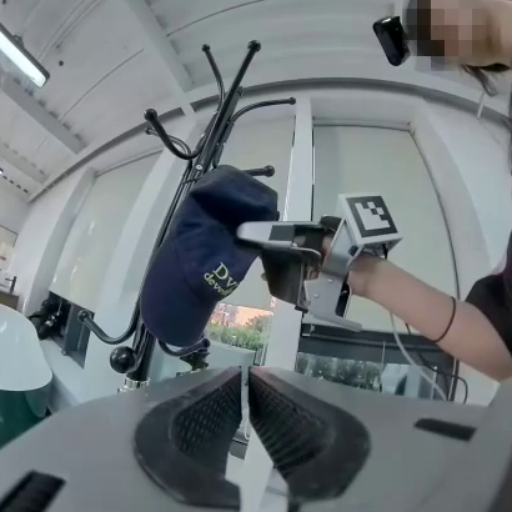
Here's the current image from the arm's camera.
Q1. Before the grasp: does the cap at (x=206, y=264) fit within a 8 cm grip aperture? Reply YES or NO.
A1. NO

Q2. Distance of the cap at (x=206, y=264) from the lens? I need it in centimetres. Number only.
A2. 22.0

